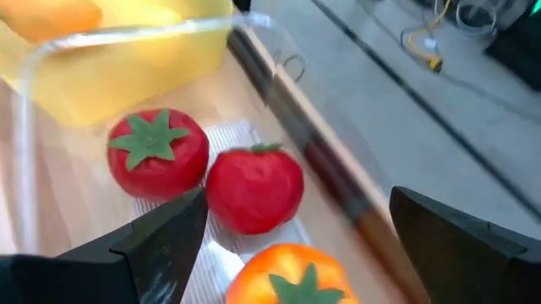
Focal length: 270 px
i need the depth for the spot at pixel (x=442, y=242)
77 millimeters
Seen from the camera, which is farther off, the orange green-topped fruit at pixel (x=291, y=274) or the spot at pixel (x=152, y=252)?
the orange green-topped fruit at pixel (x=291, y=274)
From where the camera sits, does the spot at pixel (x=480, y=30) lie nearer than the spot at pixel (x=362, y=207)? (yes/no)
no
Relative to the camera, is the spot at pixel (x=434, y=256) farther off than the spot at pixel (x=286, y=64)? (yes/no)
no
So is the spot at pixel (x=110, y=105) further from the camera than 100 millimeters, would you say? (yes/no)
yes
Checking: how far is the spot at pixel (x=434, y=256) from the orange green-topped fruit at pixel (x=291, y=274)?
84 millimeters
